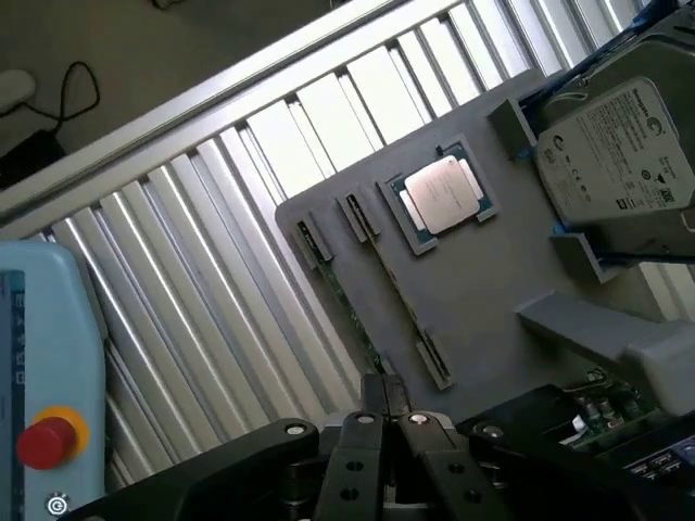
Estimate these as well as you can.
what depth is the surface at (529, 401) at 10.4 in
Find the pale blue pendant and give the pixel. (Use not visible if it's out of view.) (43, 347)
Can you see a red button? Yes
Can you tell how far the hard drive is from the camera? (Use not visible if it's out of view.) 8.0 in
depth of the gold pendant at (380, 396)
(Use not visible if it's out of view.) not visible
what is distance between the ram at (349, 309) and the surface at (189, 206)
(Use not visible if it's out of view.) 5.4 in
